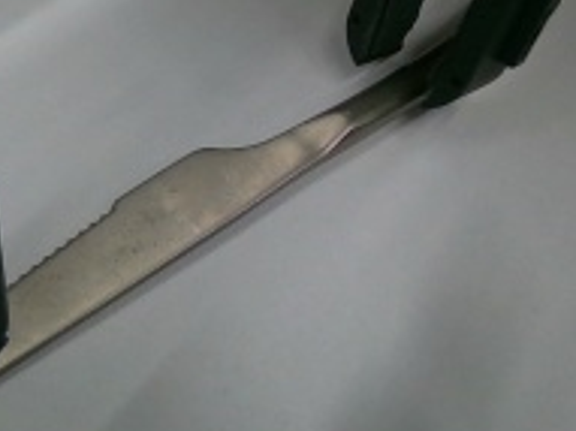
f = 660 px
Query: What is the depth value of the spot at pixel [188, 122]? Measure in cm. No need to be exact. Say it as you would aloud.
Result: Seventeen centimetres.
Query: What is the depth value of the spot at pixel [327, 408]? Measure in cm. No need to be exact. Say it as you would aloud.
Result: Thirteen centimetres.
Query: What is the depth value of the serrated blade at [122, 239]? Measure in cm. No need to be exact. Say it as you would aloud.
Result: Fifteen centimetres.
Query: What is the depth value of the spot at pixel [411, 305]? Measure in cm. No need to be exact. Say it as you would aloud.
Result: Fifteen centimetres.
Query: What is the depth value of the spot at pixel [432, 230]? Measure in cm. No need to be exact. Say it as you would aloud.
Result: Sixteen centimetres.
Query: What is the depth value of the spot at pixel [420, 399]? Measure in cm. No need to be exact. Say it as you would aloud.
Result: Fourteen centimetres.
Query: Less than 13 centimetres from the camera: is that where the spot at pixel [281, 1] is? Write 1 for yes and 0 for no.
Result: 0
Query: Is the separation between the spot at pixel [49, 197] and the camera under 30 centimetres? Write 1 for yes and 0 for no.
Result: 1
